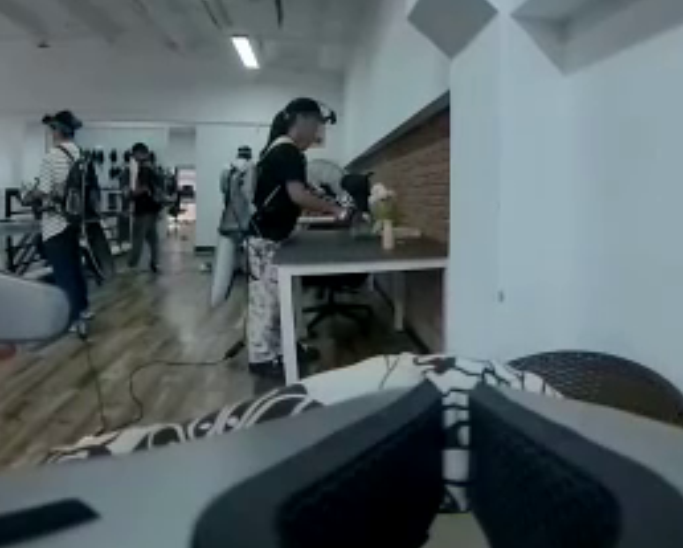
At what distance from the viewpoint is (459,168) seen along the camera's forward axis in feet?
3.894

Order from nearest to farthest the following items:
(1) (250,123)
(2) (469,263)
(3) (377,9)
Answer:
1. (2) (469,263)
2. (3) (377,9)
3. (1) (250,123)

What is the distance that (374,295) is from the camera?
413.1cm

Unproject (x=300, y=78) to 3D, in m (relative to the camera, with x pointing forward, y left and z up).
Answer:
(5.259, 0.675, 2.690)

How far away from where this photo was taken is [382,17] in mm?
2865

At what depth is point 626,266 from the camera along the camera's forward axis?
70.1 cm

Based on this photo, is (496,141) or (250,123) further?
(250,123)

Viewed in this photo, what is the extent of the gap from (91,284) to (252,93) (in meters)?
3.142

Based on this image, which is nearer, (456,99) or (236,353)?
(456,99)

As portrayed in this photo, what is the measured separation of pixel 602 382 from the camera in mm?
704

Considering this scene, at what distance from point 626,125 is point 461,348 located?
85.4 cm

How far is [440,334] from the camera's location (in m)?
2.143

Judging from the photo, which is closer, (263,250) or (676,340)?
(676,340)

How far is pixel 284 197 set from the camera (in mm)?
2176

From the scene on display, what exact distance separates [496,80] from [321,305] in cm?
259.8

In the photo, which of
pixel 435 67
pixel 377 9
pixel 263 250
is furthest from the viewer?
pixel 377 9

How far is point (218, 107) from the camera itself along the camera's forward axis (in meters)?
5.303

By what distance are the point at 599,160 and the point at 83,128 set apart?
6.786 m

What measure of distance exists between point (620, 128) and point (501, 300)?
1.665ft

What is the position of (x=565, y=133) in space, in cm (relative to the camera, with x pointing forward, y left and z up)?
(86.3, -56.3, 35.1)

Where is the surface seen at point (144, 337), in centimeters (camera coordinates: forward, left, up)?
(303.7, 146.9, -49.5)

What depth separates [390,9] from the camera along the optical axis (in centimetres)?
254.6

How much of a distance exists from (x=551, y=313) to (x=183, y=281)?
4.620 metres
